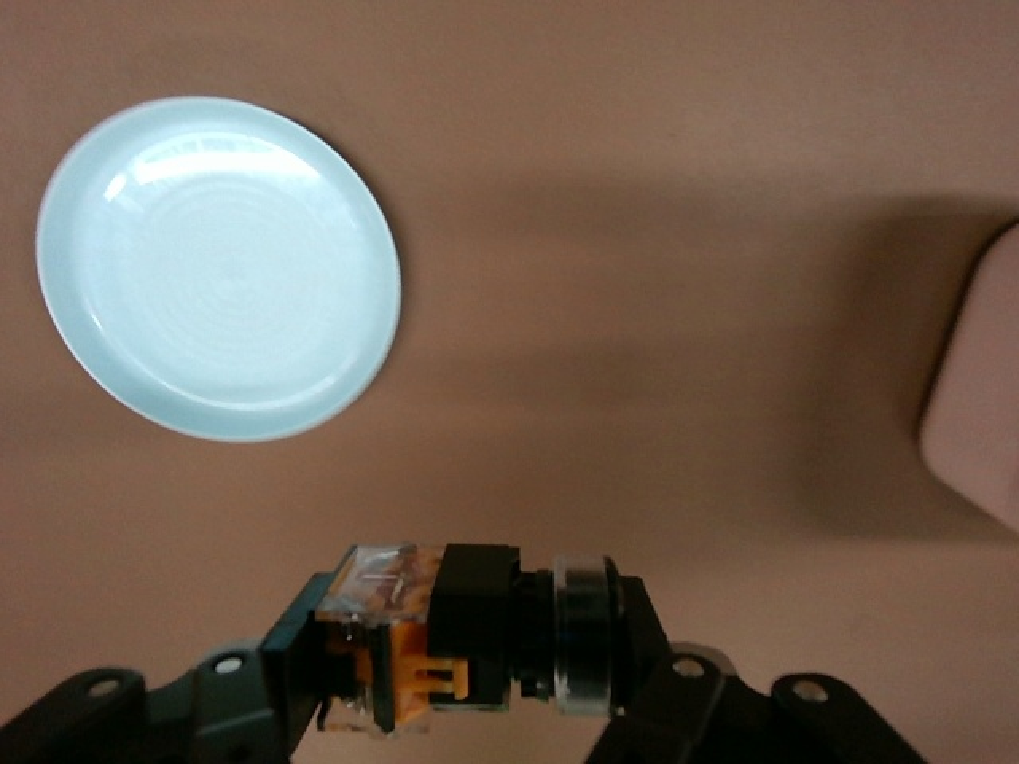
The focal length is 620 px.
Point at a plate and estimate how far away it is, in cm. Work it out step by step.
Pixel: (217, 253)
Opposite edges: (39, 268), (398, 268)
Span in the image = 398 - 39 = 359 px
Actual span: about 18.5 cm
Distance = focal length * actual span / span in the image = 620 * 18.5 / 359 = 31.9 cm
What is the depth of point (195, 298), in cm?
34.7
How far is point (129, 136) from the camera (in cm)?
31.1
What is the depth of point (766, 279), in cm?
39.6
